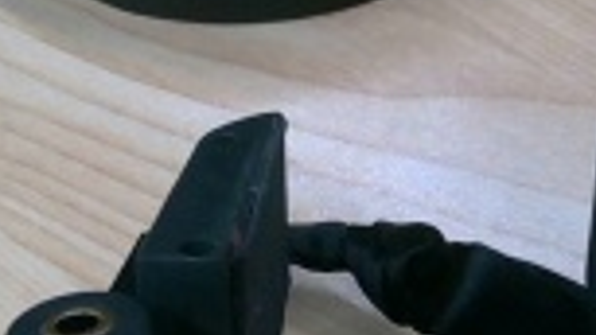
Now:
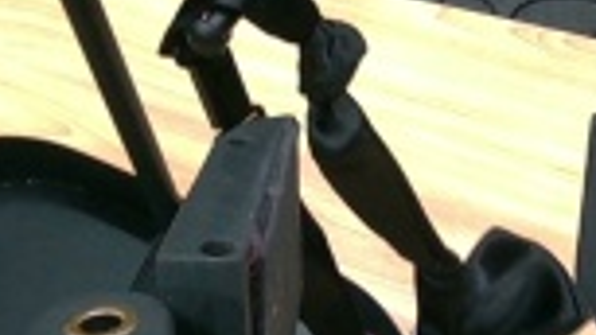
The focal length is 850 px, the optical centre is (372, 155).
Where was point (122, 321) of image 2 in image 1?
on the gripper
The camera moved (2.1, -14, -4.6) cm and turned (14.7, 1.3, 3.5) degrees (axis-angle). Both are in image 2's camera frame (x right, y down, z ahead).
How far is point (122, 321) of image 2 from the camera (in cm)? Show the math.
Same point in image 1: it moves with the camera, so can't triangulate
Depth by eye ≈ 7.0 cm
